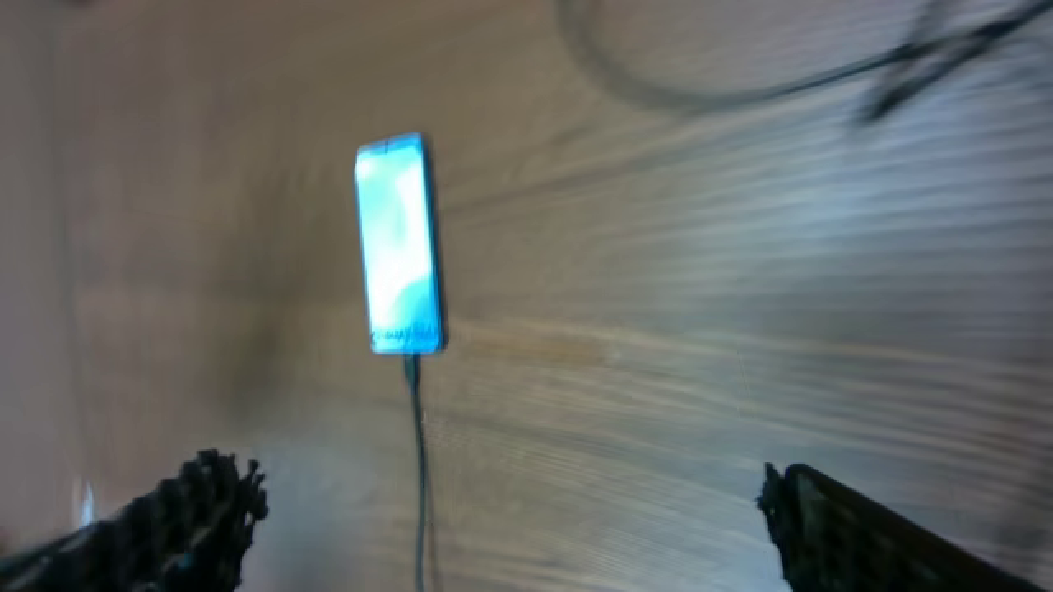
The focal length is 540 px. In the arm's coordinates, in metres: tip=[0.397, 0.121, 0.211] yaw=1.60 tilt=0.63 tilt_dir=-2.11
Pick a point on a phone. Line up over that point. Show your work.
Phone: pixel (392, 178)
Where the gripper would land: (742, 323)
Gap right in the image ~ -0.252 m
Gap up in the image ~ 0.088 m
Image right, in the arm's axes = (cos(yaw), sin(yaw)) = (cos(1.60), sin(1.60)) = (-0.029, 1.000)
Image up, in the arm's axes = (-sin(yaw), cos(yaw)) = (-1.000, -0.029)
Move = gap right * image right + gap up * image up = -0.252 * (-0.029, 1.000) + 0.088 * (-1.000, -0.029) = (-0.081, -0.255) m
Goal = tip + move = (0.397, 0.121) + (-0.081, -0.255) = (0.316, -0.134) m
Distance to move = sqrt((-0.081)**2 + (-0.255)**2) = 0.268 m
Lined up before moving (within 0.02 m)? 0.268 >= 0.02, so no
